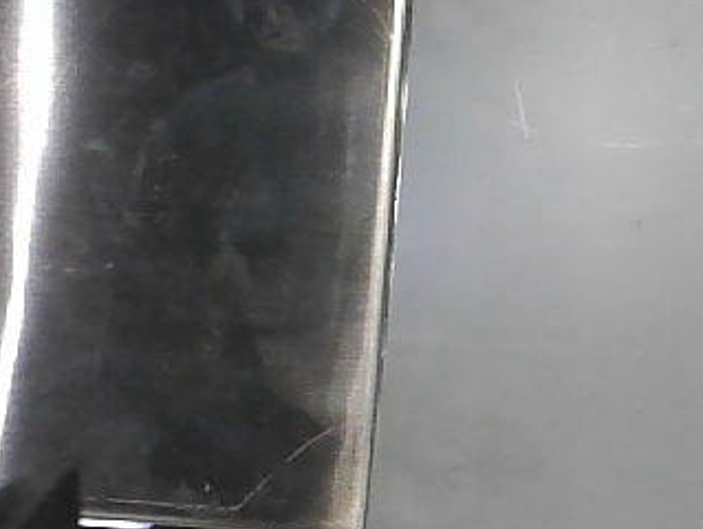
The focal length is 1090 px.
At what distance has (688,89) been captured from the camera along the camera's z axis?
1096 mm

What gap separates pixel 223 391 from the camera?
252 millimetres

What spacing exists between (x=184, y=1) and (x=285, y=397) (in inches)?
3.93

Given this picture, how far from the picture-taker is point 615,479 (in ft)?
3.58

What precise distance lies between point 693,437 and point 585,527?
14.2 centimetres

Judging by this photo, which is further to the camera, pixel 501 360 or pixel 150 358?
pixel 501 360

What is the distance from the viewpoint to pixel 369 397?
0.886 feet

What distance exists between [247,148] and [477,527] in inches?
35.16

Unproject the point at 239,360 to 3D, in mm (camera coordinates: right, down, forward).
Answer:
(-26, 22, 253)

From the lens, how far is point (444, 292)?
1.10m

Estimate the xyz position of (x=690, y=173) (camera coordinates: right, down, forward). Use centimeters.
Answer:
(34.5, -9.3, 109.5)

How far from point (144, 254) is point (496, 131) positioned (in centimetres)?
87.7

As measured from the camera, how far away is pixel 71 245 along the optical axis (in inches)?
10.21

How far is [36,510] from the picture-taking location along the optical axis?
105mm

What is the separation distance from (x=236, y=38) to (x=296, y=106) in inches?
0.89

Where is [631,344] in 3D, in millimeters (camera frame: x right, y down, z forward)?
(283, 82, 1092)

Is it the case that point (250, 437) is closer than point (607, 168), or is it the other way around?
point (250, 437)

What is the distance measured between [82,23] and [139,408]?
9.5 cm

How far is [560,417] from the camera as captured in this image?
1.09 meters

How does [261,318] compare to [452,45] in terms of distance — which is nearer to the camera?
[261,318]

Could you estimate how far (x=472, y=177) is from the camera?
3.613 ft
